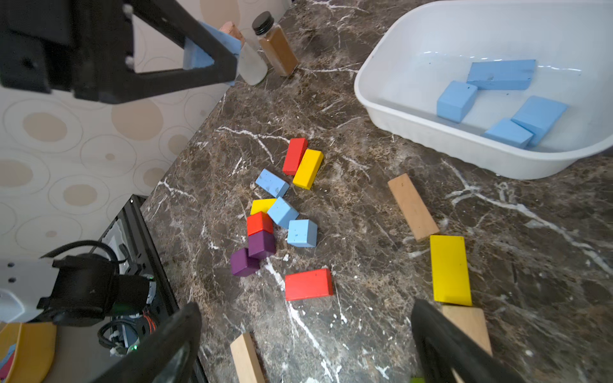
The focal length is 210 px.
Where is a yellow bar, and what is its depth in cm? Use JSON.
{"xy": [450, 268], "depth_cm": 21.2}
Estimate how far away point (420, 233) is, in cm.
23.5
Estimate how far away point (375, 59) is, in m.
0.30
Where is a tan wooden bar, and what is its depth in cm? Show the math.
Position in the image: (413, 207)
Edge pixels: (397, 176), (428, 236)
Apparent span = √((428 − 397)² + (236 − 176)²) = 68 px
Actual span ≈ 7.4 cm
Distance from the camera = focal length × actual span / apparent span = 210 × 7.4 / 68 = 22.9 cm
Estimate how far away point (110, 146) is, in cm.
52.6
